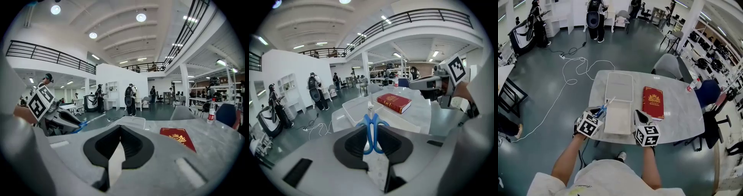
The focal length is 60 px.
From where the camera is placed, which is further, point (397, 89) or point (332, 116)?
point (397, 89)

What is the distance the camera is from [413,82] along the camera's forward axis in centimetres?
16.3

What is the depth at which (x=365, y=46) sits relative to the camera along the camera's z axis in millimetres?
2496

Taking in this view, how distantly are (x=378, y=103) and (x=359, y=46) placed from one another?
3825mm

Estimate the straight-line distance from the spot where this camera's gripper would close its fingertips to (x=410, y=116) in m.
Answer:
0.359

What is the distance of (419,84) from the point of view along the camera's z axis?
0.489 feet

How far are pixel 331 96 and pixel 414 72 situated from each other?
148.20 inches

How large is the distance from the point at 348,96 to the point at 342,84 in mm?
2874

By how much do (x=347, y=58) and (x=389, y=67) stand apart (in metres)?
3.705

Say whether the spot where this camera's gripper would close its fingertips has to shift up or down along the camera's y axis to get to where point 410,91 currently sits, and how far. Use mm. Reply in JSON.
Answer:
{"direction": "up", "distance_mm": 144}

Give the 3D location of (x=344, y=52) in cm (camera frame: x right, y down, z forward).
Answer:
(-240.6, -398.8, 407.2)

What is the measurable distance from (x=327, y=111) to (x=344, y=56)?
4844 mm

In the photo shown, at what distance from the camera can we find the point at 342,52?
406.7 centimetres

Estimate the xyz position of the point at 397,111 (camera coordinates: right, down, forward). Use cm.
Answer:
(18.8, 9.8, 39.6)

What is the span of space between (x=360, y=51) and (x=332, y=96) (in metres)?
3.175

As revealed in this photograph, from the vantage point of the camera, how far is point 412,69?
1175 millimetres

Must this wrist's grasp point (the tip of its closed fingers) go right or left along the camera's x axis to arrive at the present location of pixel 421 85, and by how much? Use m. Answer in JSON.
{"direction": "right", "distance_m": 0.145}

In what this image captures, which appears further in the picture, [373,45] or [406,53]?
[406,53]

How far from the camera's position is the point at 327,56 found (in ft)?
11.031

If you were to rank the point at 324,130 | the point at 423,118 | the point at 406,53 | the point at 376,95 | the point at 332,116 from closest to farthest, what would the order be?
the point at 423,118 < the point at 332,116 < the point at 376,95 < the point at 324,130 < the point at 406,53

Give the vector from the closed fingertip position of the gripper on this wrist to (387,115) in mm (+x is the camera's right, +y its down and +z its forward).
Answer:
(85, 58, 231)

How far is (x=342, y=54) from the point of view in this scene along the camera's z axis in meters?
4.142

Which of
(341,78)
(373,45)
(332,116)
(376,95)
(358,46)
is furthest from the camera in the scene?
(341,78)

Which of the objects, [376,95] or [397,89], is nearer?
[376,95]

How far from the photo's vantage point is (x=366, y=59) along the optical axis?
2991 mm

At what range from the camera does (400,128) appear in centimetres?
27.0

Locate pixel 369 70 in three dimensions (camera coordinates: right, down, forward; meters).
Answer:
(-0.169, -1.634, 3.292)
